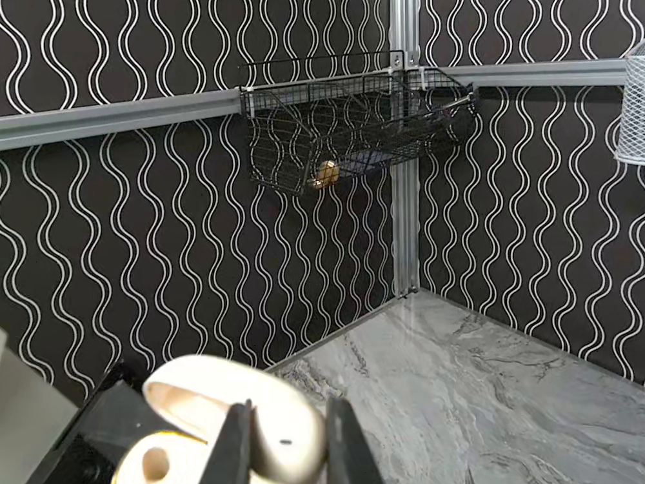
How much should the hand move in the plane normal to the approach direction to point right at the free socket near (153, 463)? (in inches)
left by 1.4, down by 1.1
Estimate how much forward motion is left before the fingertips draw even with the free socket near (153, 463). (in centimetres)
1.0
